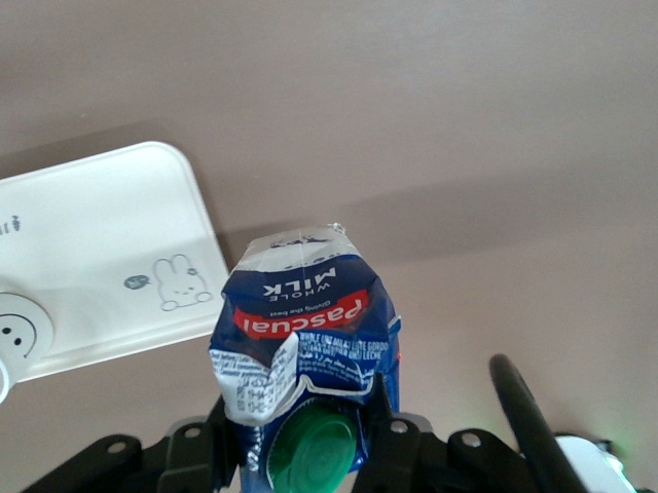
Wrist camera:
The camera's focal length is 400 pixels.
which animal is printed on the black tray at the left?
The tray is white, not black, and it has a bunny printed on it.
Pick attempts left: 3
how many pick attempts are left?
There are 3 pick attempts left.
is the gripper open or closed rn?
Partly open, around the package
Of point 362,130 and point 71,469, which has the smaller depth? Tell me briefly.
It looks like point 71,469 is nearer.
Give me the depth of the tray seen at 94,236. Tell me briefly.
The tray seen at 94,236 sits about 16.4 in away.
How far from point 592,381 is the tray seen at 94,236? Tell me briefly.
Somewhere around 25.9 in.
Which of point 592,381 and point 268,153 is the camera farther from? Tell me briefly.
I think point 592,381.
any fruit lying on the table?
No, none visible
